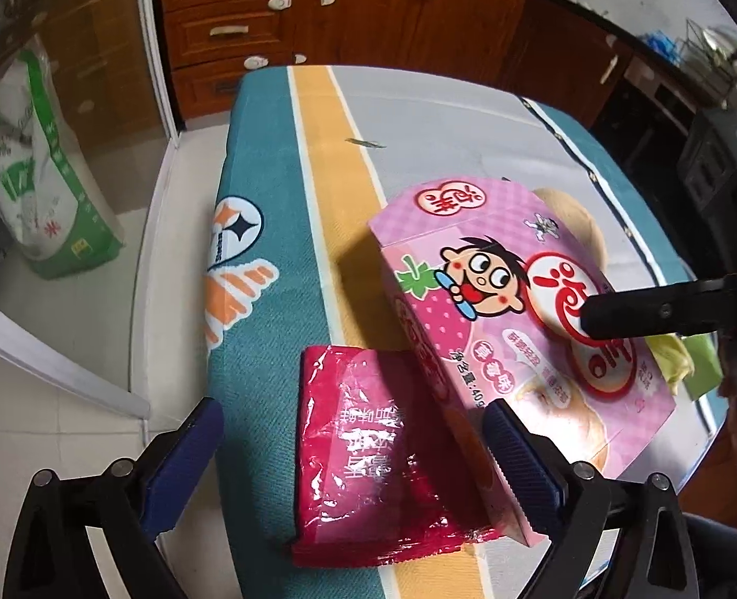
### hey which is further back, the spot at pixel x=125, y=466 or the spot at pixel x=429, y=280
the spot at pixel x=429, y=280

### Which one is closer to the lens, the spot at pixel x=254, y=353 or the spot at pixel x=396, y=509, in this image?
the spot at pixel x=396, y=509

### What is the distance between the camera and the spot at pixel x=351, y=397?
roughly 5.8 inches

### How far do you reckon the spot at pixel x=351, y=358 is from the spot at pixel x=351, y=397?
roughly 0.8 inches

